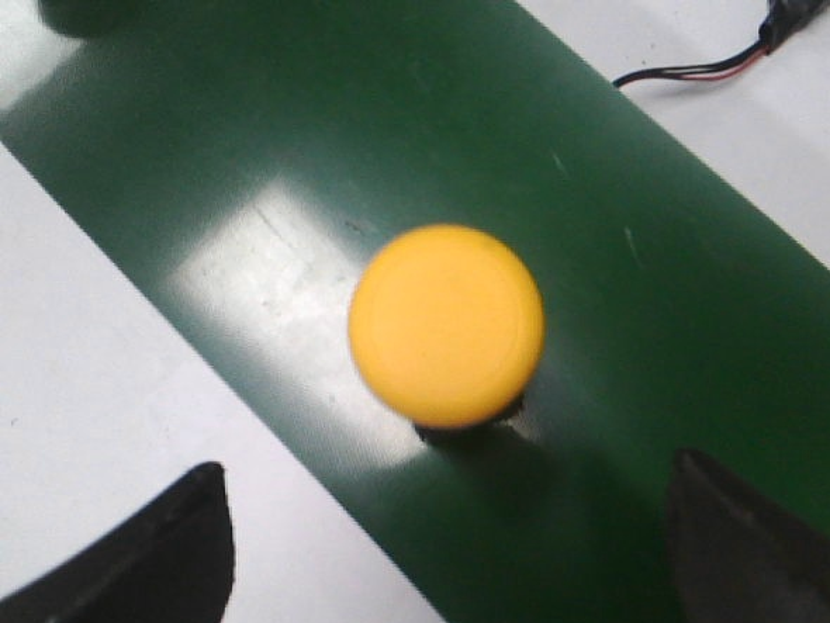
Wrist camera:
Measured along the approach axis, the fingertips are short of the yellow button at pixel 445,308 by 0.6 cm.
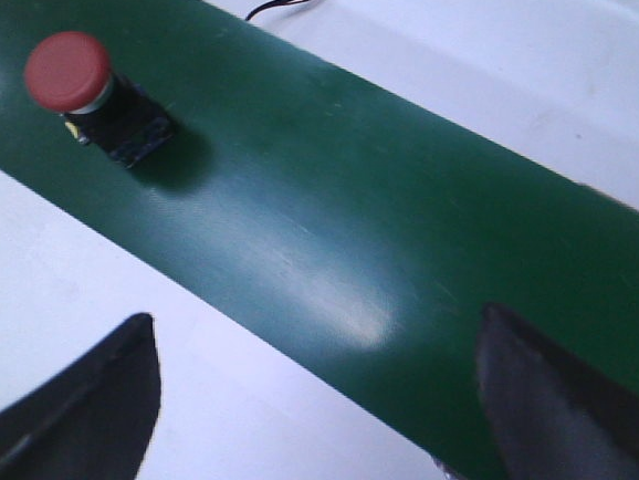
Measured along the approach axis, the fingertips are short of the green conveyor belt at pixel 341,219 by 16.2 cm.
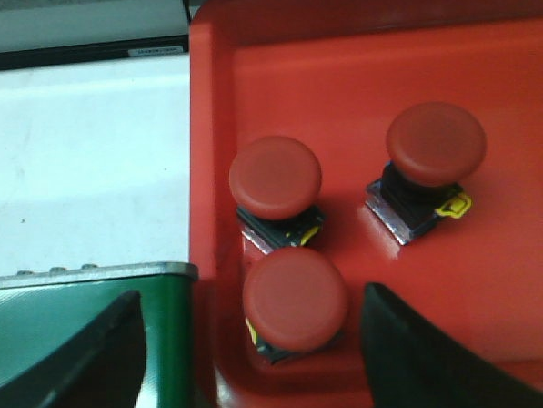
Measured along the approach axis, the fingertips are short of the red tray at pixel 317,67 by 21.2 cm.
